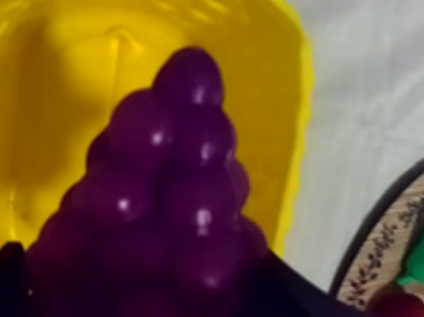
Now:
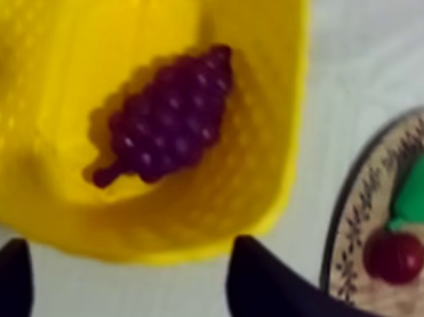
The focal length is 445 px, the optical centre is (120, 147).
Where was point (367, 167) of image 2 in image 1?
[381, 225]
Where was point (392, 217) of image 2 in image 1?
[403, 273]
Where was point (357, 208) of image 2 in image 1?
[363, 268]
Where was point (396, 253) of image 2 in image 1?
[398, 316]
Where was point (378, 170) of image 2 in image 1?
[394, 226]
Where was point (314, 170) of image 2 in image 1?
[320, 227]
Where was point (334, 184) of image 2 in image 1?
[341, 240]
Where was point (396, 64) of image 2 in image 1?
out of view
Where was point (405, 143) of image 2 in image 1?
out of view
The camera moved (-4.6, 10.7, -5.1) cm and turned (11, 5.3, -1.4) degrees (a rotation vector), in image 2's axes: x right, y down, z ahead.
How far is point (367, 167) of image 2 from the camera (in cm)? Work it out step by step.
In image 1: (381, 225)
Lens distortion: too large to triangulate
Estimated depth ≈ 35.7 cm
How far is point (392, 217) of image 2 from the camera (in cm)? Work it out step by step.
In image 1: (403, 273)
Lens distortion: too large to triangulate
Estimated depth ≈ 36.1 cm
